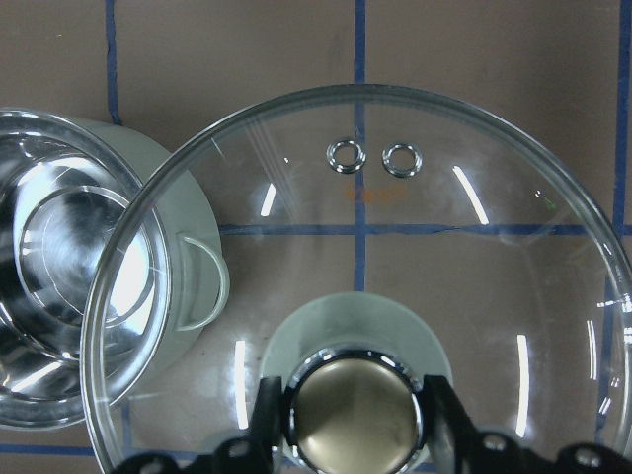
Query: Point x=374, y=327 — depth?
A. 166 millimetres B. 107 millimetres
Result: A. 166 millimetres
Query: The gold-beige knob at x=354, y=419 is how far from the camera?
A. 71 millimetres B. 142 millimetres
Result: B. 142 millimetres
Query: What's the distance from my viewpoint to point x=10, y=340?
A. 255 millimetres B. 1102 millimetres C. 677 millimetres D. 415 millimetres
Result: D. 415 millimetres
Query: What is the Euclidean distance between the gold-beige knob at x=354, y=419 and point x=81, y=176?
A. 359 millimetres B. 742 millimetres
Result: A. 359 millimetres
